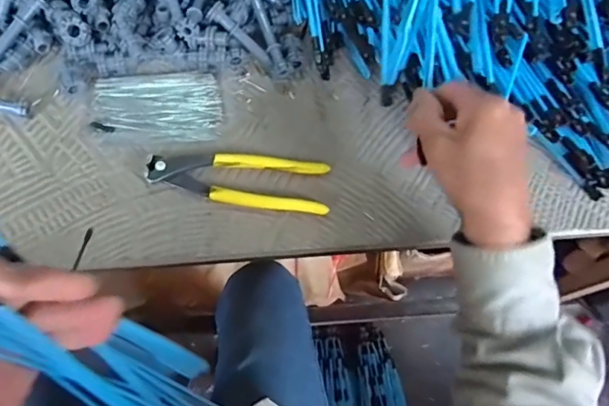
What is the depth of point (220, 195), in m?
0.428
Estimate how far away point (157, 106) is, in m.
0.467
